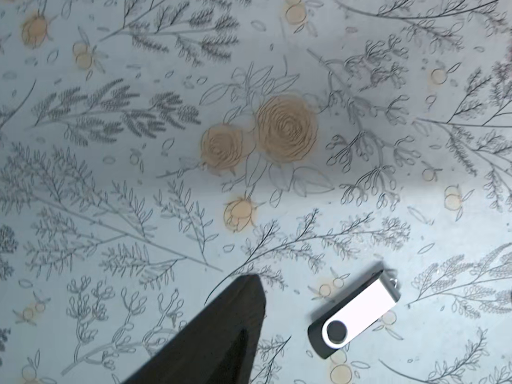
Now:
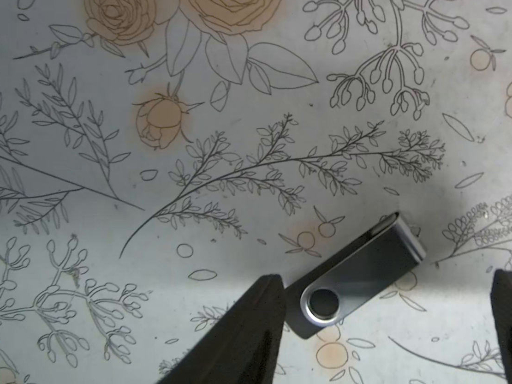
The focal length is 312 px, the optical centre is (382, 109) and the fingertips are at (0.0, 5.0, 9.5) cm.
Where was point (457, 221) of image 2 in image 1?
[420, 275]
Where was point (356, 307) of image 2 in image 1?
[357, 334]
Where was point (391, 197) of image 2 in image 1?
[378, 260]
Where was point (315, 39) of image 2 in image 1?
[332, 164]
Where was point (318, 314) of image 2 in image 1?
[333, 339]
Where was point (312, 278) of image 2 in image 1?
[329, 315]
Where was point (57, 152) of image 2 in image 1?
[173, 234]
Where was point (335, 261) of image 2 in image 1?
[344, 303]
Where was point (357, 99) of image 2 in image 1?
[357, 199]
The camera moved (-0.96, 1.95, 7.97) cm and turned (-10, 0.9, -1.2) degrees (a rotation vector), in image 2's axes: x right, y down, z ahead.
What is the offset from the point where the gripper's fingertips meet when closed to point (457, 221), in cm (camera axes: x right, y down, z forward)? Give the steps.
In image 1: (420, 275)
Lens distortion: small
Without the rotation = (420, 275) rotated by (10, -0.9, 1.2) degrees = (410, 211)
Disparity in x = 410 − 457 = -47 px
Pixels from centre = 410 − 382 = 28 px
Depth = (focal length × move right − pixels from centre × move ahead) / disparity = (312 × (-0.96) − 28 × 7.97) / (-47) = (-299.52 − 223.16) / (-47) = -522.68 / (-47) = 11.1 cm
Right of the camera ≈ 2.7 cm
Down from the camera ≈ 3.7 cm
Offset = (right, down, depth) − fingertips = (2.7, 3.7, 11.1) − (0.0, 5.0, 9.5) = (2.7, -1.3, 1.6) cm
Would closing now pinch that exact spot? no
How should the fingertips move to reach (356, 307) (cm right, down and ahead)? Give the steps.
In image 1: (357, 334)
Lens distortion: small, but non-square pixels can throw off triangulation
Depth by eye ≈ 10.8 cm
Right of the camera ≈ -0.9 cm
Down from the camera ≈ 6.4 cm
Offset = (right, down, depth) − fingertips = (-0.9, 6.4, 10.8) − (0.0, 5.0, 9.5) = (-0.9, 1.4, 1.3) cm
Would closing now pinch that exact spot? maybe
